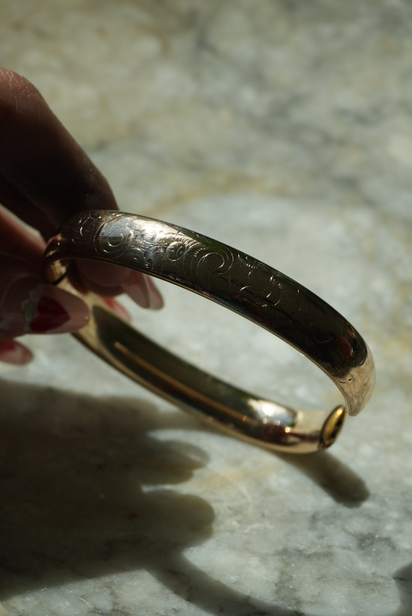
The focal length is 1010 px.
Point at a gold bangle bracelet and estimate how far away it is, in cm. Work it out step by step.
Position in the image: (231, 294)
Endpoints: (58, 235), (359, 409)
Span in pixels = √((359 - 58)² + (409 - 235)²) = 348 px
True span ≈ 6.0 cm
Distance = focal length × true span / span in pixels = 1010 × 6.0 / 348 = 17.4 cm
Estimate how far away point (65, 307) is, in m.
0.20
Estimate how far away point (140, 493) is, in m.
0.19
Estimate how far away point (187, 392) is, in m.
0.22
